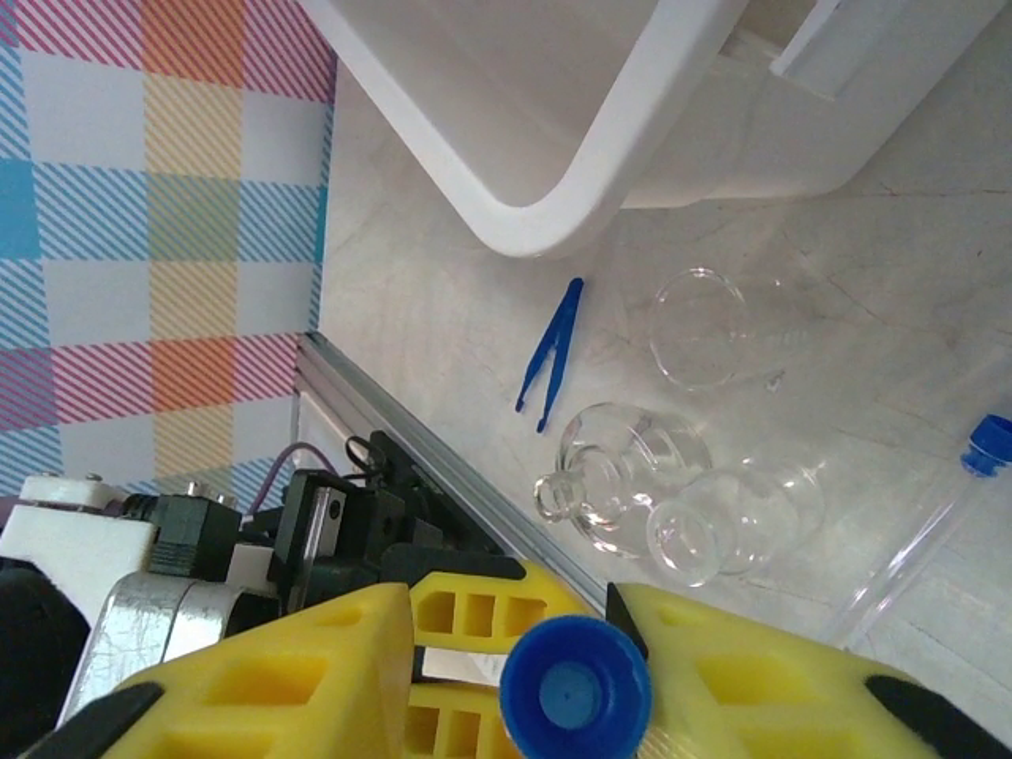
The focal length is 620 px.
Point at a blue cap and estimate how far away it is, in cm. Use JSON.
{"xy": [574, 683], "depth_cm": 6.4}
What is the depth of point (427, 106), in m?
0.193
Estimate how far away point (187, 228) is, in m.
0.626
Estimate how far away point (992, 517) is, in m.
0.229
